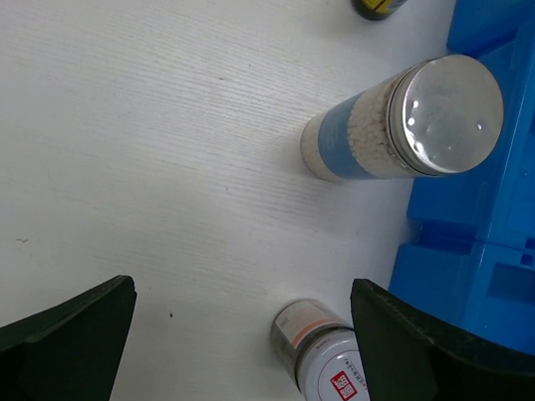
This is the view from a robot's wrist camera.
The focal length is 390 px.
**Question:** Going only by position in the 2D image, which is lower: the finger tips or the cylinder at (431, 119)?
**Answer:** the finger tips

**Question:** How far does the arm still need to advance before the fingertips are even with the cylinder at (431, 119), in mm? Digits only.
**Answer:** 81

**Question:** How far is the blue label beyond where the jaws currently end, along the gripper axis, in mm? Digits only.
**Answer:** 133

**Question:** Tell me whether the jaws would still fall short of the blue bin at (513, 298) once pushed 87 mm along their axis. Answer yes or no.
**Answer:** yes

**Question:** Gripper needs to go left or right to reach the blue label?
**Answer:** right

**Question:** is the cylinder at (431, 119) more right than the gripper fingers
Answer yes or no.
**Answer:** yes

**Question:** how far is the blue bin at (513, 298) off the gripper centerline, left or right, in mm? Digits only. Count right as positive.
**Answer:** 263

